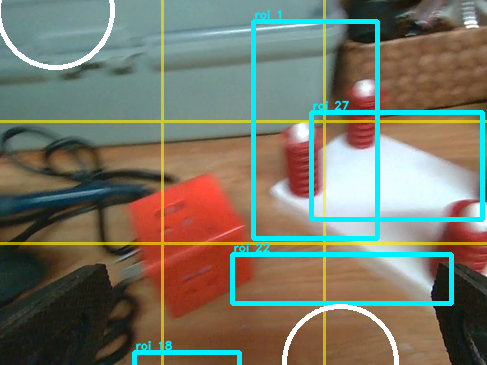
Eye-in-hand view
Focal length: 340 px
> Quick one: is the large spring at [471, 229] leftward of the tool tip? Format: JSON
{"answer": false}
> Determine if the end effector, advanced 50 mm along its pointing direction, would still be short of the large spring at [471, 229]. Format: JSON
{"answer": true}
